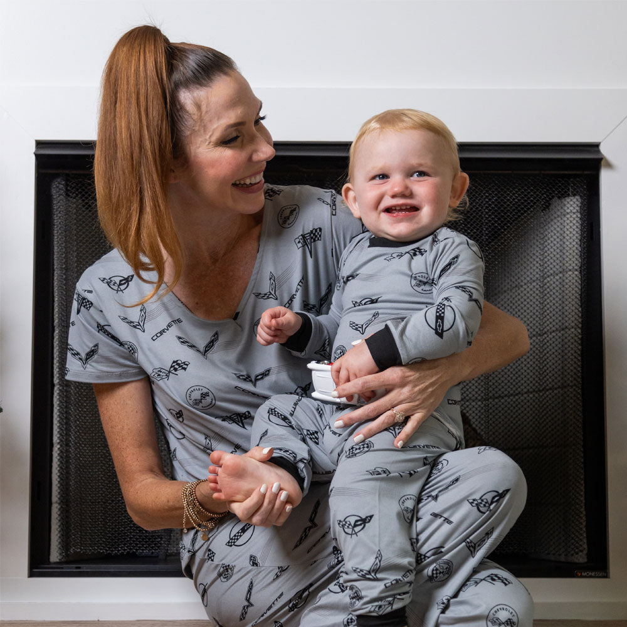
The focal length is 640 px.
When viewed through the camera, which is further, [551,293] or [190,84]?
[551,293]

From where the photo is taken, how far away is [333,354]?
3.64 feet

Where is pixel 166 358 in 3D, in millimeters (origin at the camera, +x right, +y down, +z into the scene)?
(-280, 87, 1219)

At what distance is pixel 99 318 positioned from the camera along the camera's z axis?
1.26m

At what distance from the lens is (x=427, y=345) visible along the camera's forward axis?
0.94 m

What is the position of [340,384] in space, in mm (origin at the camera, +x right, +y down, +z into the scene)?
(42, 109, 989)

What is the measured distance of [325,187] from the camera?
1.53 m

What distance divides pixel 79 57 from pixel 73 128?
157mm

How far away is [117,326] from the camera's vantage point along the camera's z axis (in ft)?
4.07

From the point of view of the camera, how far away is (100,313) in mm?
1261

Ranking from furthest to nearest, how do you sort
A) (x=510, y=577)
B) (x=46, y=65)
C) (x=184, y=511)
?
(x=46, y=65) > (x=184, y=511) > (x=510, y=577)

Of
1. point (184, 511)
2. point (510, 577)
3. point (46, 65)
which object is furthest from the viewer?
point (46, 65)

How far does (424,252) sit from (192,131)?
0.45 metres

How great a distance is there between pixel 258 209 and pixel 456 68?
615 mm

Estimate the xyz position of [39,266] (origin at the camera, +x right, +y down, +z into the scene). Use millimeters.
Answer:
(-643, -110, 1501)

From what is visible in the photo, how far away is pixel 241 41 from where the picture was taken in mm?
1430

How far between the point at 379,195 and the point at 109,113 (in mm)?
495

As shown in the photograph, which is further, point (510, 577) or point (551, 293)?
point (551, 293)

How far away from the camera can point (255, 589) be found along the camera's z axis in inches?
44.5

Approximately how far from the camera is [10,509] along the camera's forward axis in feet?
4.81

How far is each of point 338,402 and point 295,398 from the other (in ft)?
0.41

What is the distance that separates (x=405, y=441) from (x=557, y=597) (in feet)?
2.64
